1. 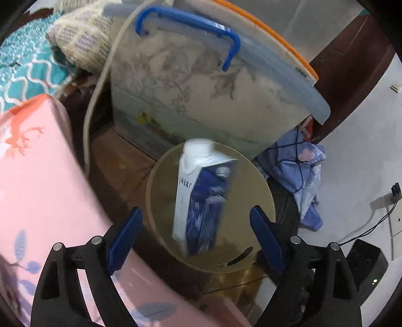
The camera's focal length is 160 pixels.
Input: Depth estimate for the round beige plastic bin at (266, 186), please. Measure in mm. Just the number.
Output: 263
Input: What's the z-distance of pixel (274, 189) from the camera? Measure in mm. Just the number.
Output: 531
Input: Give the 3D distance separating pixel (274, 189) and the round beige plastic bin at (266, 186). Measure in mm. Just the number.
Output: 320
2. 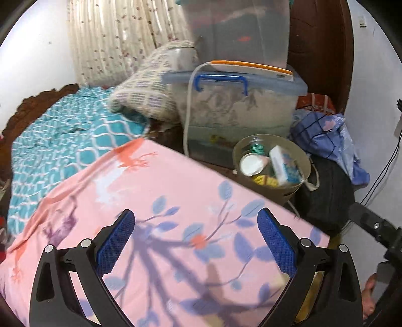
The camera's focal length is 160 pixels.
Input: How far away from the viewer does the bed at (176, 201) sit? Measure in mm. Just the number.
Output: 290
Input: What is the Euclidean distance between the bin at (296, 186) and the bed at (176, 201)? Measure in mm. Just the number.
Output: 259
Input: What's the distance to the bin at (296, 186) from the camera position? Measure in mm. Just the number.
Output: 285
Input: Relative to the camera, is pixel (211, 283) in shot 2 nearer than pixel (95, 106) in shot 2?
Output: yep
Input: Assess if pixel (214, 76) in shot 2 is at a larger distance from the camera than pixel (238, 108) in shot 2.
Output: nope
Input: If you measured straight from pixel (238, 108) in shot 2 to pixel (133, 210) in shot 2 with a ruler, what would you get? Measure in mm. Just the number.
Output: 382
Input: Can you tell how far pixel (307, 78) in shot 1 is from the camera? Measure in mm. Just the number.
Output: 153
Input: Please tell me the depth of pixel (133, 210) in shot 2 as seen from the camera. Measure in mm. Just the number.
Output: 285
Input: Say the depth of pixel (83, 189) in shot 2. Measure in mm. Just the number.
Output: 353
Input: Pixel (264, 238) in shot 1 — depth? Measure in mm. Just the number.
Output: 83
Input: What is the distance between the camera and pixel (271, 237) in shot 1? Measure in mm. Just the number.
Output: 75
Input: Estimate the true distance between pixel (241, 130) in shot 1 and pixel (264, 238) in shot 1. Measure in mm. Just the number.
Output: 195
